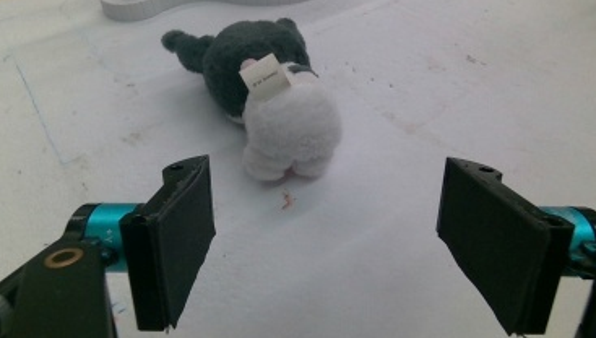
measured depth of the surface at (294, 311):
15.3 centimeters
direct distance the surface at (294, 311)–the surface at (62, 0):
36.4 centimeters
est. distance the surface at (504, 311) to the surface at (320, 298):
9.0 centimeters
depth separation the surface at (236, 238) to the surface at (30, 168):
2.6 centimeters
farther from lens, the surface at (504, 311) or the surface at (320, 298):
the surface at (320, 298)
